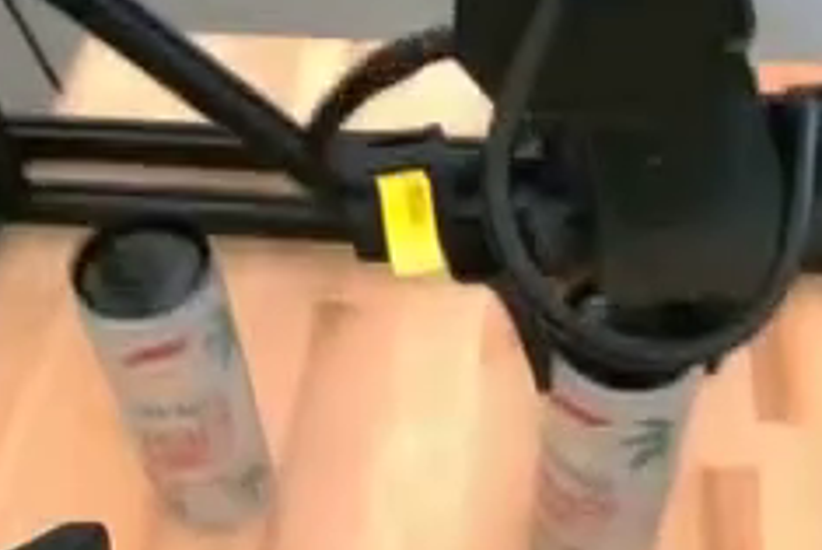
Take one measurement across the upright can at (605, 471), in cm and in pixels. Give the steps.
Physical size ≈ 5.2 cm
Opposite edges: (540, 454), (668, 489)
Size in the image = √((668 − 540)² + (489 − 454)²) = 133 px
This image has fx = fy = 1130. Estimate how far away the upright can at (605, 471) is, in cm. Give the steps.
Distance from the camera = focal length × physical size ÷ size in the image = 1130 × 5.2 ÷ 133 = 44.2 cm
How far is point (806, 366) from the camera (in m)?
0.579
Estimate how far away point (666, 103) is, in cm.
25.6
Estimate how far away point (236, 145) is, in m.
0.663
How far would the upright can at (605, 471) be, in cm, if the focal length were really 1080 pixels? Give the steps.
Distance from the camera = focal length × physical size ÷ size in the image = 1080 × 5.2 ÷ 133 = 42.2 cm
